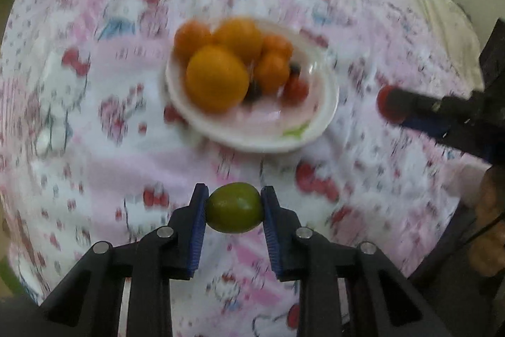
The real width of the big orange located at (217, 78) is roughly 6.3 centimeters.
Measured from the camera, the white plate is 23.0 centimeters away.
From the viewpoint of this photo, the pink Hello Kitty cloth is 17.2 centimeters away.
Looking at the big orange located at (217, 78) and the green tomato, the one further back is the big orange.
